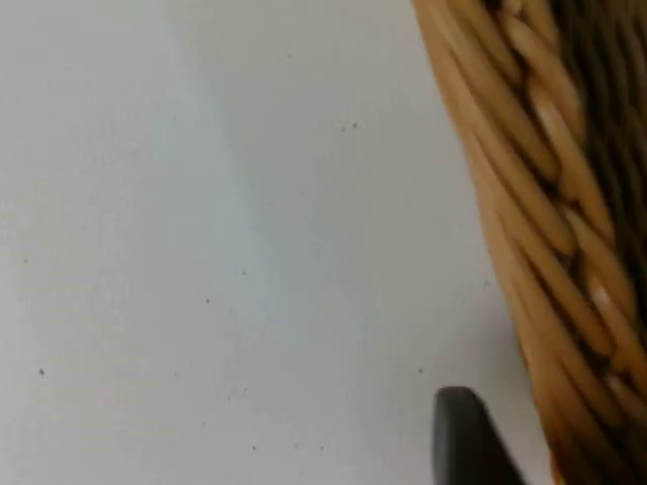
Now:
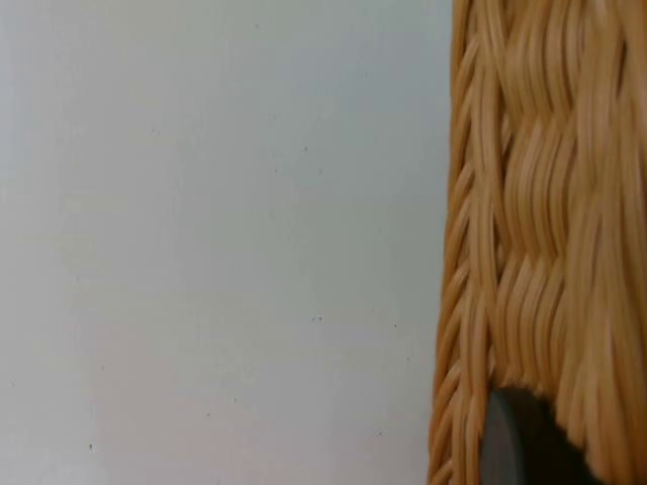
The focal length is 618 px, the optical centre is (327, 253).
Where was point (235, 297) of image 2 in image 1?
[206, 116]
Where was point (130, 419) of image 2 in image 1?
[93, 325]
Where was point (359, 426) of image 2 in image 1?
[451, 278]
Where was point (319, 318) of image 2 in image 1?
[356, 124]
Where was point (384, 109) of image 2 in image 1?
out of view
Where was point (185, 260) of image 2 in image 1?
[107, 70]
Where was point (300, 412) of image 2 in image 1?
[352, 273]
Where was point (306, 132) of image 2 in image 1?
out of view
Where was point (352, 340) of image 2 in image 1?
[417, 148]
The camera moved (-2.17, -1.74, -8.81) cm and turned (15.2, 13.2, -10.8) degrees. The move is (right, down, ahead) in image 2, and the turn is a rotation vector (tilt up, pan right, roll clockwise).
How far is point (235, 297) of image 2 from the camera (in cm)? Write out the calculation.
In image 1: (206, 116)
Lens distortion: small
Without the rotation = (206, 116) rotated by (-15.2, -13.2, 10.8) degrees = (69, 243)
Disparity in x = 69 − 235 = -166 px
Pixels from centre = 69 − 327 = -258 px
Depth = (focal length × move right − pixels from centre × move ahead) ÷ disparity = (618 × (-2.17) − (-258) × (-8.81)) ÷ (-166) = (-1341.06 − 2272.98) ÷ (-166) = -3614.04 ÷ (-166) = 21.8 cm
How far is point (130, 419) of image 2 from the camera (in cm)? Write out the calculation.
In image 1: (93, 325)
Lens distortion: small
Without the rotation = (93, 325) rotated by (-15.2, -13.2, 10.8) degrees = (-141, 451)
Disparity in x = -141 − 130 = -271 px
Pixels from centre = -141 − 327 = -468 px
Depth = (focal length × move right − pixels from centre × move ahead) ÷ disparity = (618 × (-2.17) − (-468) × (-8.81)) ÷ (-271) = (-1341.06 − 4123.08) ÷ (-271) = -5464.14 ÷ (-271) = 20.2 cm
